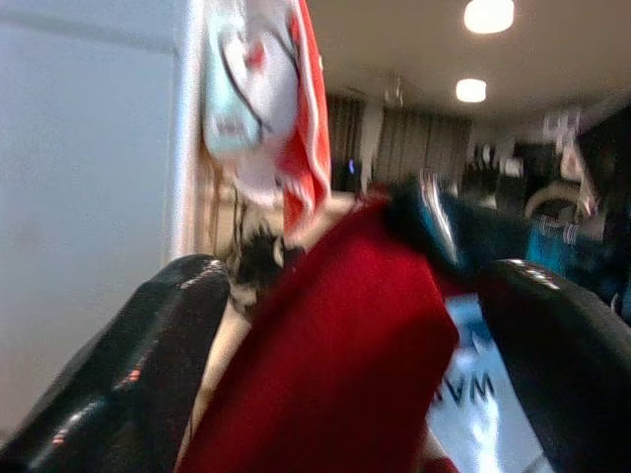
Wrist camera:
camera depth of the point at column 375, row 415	3.8 inches
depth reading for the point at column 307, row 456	3.6 inches
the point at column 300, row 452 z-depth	3.6 inches
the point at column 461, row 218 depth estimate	4.7 inches
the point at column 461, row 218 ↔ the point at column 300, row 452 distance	3.0 inches
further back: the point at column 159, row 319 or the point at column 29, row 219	The point at column 29, row 219
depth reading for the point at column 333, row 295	4.1 inches
